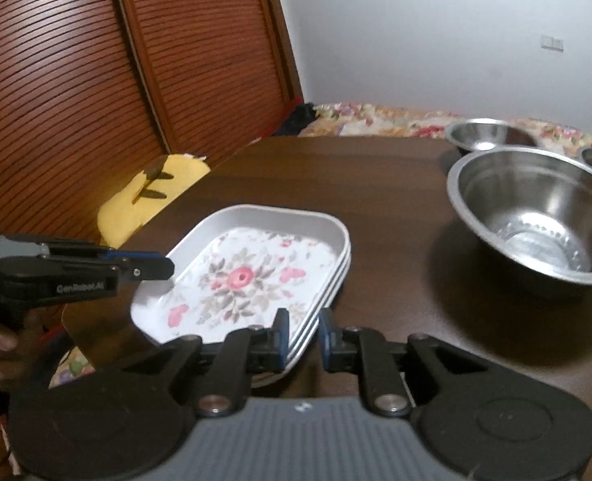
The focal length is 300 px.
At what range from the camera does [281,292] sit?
0.175 metres

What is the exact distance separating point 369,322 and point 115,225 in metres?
0.660

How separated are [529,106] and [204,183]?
6.817 ft

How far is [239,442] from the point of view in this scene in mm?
46

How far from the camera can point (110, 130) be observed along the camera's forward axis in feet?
2.302

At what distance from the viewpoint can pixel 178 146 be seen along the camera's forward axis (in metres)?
0.893

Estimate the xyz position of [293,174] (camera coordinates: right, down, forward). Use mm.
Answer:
(-4, -89, 399)

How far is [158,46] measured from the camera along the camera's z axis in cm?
72.2

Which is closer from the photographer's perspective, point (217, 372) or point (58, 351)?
point (217, 372)

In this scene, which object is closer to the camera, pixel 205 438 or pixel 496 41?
pixel 205 438

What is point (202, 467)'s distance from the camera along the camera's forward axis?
3.9cm

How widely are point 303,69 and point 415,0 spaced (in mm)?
1049

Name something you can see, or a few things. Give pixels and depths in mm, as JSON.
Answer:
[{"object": "large steel bowl", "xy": [543, 218], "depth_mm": 208}]

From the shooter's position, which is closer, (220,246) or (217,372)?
(217,372)

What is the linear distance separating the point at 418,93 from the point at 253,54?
1.277m

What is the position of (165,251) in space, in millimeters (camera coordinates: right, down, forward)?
(-151, 13, 324)

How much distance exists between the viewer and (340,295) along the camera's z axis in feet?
0.712

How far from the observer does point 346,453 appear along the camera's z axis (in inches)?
1.69
